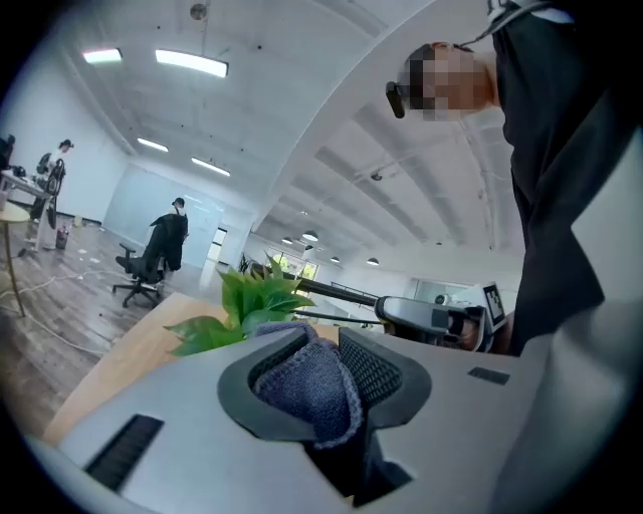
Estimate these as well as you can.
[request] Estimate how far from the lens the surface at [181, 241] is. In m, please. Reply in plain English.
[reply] Depth: 1.45 metres.
